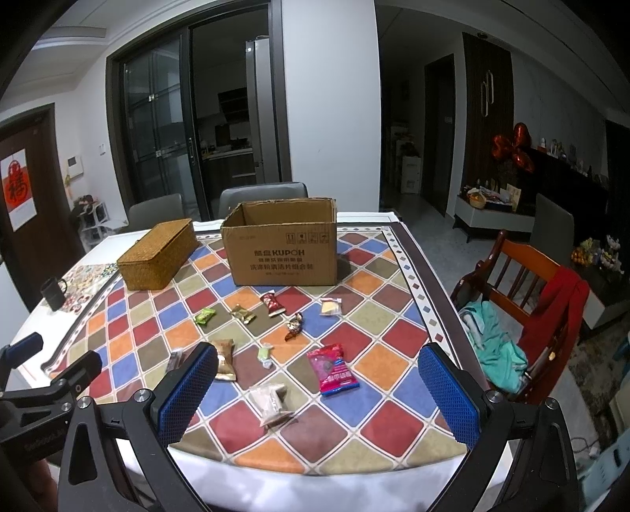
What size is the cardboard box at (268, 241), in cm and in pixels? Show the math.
Actual size ≈ 23.0 cm
Edge pixels: (223, 242), (336, 241)
Apparent size = √((336 - 223)² + (242 - 241)²) = 113 px
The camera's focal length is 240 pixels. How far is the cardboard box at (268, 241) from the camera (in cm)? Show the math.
Depth = focal length · actual size / apparent size = 240 · 23.0 / 113 = 48.8 cm
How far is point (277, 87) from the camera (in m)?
1.193
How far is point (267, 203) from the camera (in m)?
0.571
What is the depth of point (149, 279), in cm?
52.3
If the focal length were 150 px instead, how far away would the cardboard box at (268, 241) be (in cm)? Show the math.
Depth = focal length · actual size / apparent size = 150 · 23.0 / 113 = 30.5 cm
